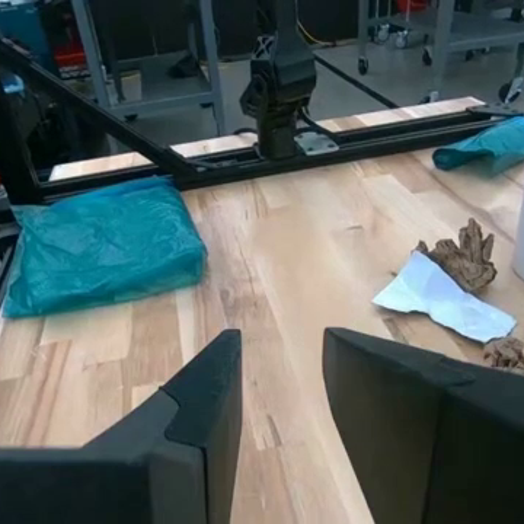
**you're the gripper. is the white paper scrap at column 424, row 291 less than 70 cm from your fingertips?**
Yes.

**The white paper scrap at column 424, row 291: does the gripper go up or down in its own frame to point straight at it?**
Down.

